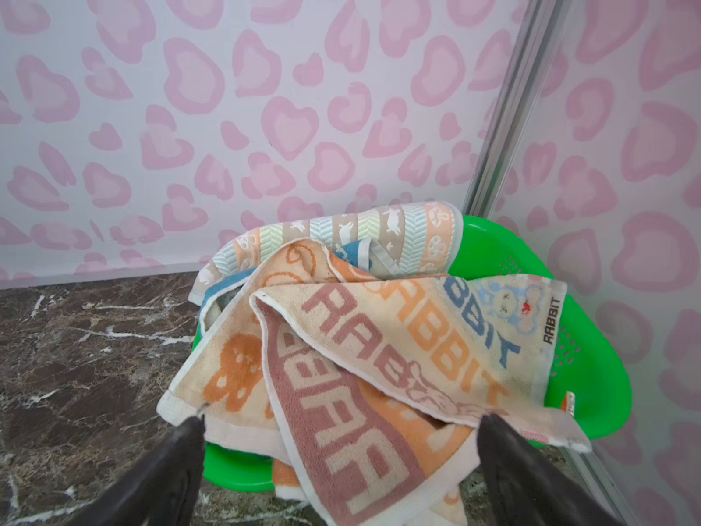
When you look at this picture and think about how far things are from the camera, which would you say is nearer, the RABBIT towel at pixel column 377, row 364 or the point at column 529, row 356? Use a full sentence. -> Between the point at column 529, row 356 and the RABBIT towel at pixel column 377, row 364, the nearer to the camera turns out to be the RABBIT towel at pixel column 377, row 364.
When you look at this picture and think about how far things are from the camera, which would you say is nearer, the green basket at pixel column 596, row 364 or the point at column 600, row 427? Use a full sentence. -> Between the point at column 600, row 427 and the green basket at pixel column 596, row 364, the nearer to the camera turns out to be the point at column 600, row 427.
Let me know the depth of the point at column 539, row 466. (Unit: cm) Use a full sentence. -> The distance from the camera to the point at column 539, row 466 is 7.2 centimetres.
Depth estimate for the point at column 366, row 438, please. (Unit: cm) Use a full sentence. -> The point at column 366, row 438 has a depth from the camera of 19.8 centimetres.
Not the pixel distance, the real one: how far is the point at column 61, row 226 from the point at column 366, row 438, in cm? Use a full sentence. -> The actual distance between the point at column 61, row 226 and the point at column 366, row 438 is close to 51.0 centimetres.
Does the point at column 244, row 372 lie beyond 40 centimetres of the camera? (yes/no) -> no
